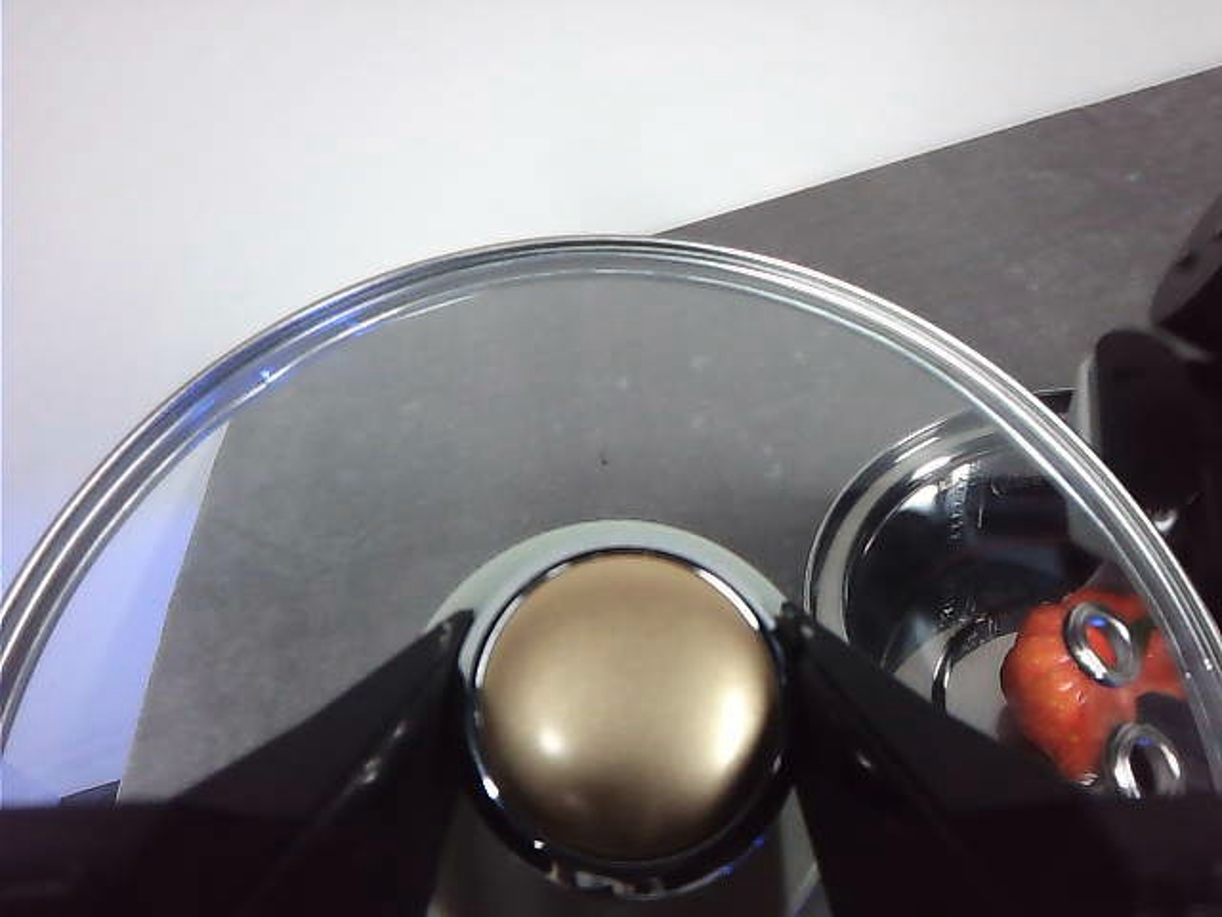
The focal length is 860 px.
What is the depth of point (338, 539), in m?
0.669
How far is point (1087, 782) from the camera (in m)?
0.259
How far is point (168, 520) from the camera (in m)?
0.757
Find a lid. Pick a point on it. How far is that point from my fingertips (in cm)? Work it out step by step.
Where the fingertips would meet: at (624, 634), depth ~ 13.3 cm
Lid: at (464, 405), depth ~ 75.0 cm
Ahead = object depth - fingertip depth = 75.0 - 13.3 = 61.7 cm
Right of the fingertips ~ -13.9 cm
Down from the fingertips ~ -7.3 cm
Straight-line distance = sqrt(ahead**2 + right**2 + down**2) = sqrt(61.7**2 + (-13.9)**2 + (-7.3)**2) = 63.7 cm
